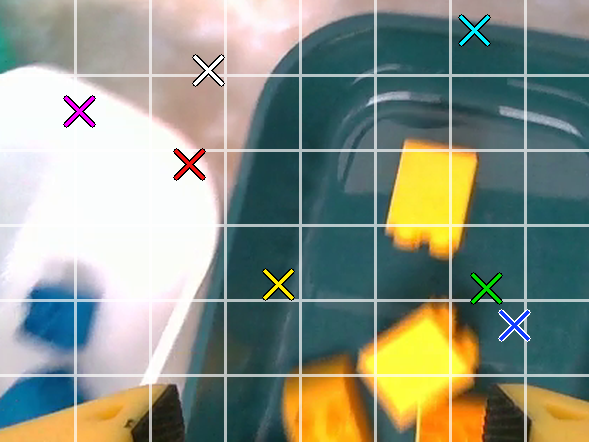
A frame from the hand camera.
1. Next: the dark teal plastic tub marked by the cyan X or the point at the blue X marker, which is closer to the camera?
The dark teal plastic tub marked by the cyan X
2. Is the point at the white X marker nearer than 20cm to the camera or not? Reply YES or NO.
NO
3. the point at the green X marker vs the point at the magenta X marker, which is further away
The point at the magenta X marker
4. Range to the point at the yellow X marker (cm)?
27.3cm
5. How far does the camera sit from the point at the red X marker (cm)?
24.1cm
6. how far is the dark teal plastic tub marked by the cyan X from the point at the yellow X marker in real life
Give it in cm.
14.5cm
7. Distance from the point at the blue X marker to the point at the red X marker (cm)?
16.2cm
